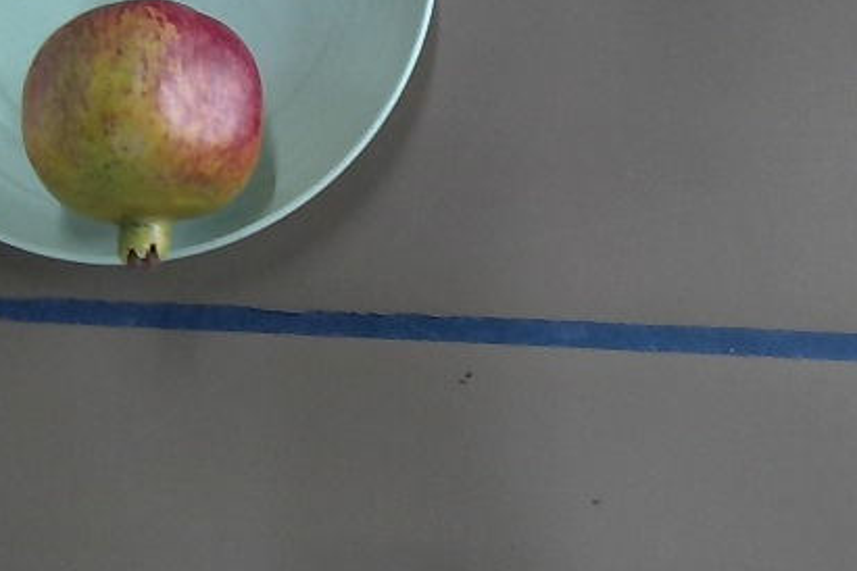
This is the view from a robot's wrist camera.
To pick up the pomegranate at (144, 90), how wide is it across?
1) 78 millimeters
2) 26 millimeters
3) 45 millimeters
1
